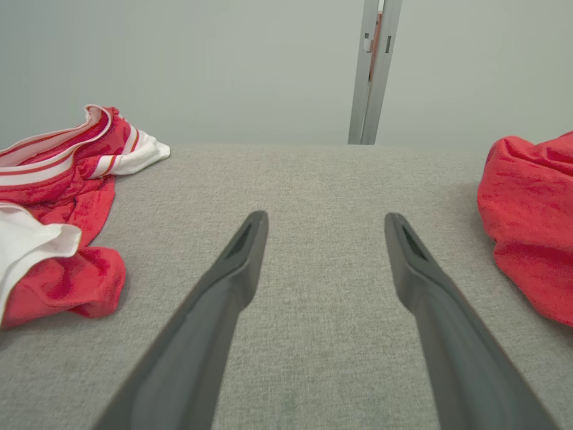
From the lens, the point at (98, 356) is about 0.187 m away.
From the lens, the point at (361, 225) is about 0.271 m away.
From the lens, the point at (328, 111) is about 0.711 m away.
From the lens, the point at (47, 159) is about 0.287 m away.
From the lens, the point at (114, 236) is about 0.271 m away.
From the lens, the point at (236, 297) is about 0.083 m away.
